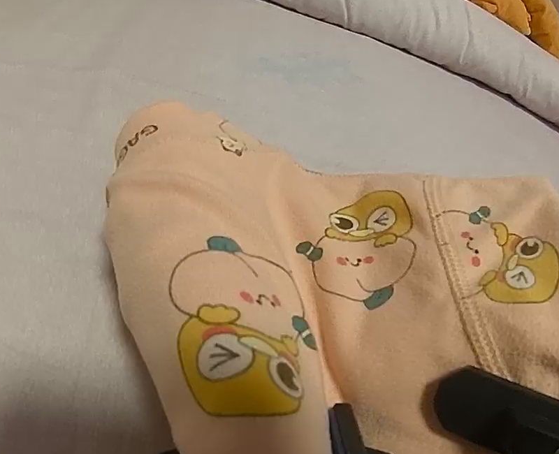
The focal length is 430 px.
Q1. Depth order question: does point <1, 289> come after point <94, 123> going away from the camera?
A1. No.

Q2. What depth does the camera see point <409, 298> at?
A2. 13.5 centimetres.

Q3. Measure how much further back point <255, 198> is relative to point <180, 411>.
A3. 5.3 centimetres.

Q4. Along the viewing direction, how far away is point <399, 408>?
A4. 11.0 centimetres.

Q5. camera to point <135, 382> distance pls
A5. 12.6 centimetres.

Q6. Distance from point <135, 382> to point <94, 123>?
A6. 14.1 centimetres.

